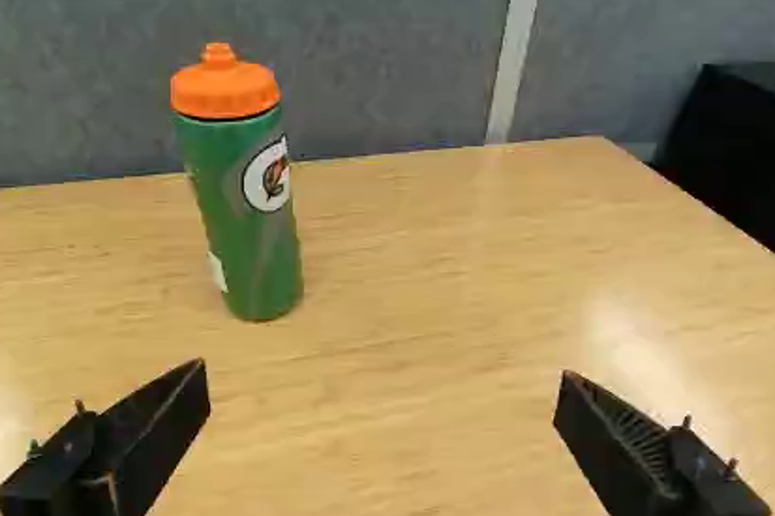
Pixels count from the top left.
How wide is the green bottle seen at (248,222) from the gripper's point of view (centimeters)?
The green bottle seen at (248,222): about 6.8 centimeters.
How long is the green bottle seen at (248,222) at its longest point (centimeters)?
Maybe 21.8 centimeters.
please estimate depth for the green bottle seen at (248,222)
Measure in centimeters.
I'd say 33.1 centimeters.
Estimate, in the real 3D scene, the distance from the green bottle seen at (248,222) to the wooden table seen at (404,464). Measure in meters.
Looks like 0.204 meters.
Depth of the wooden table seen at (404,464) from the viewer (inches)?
Roughly 12.0 inches from the viewpoint.
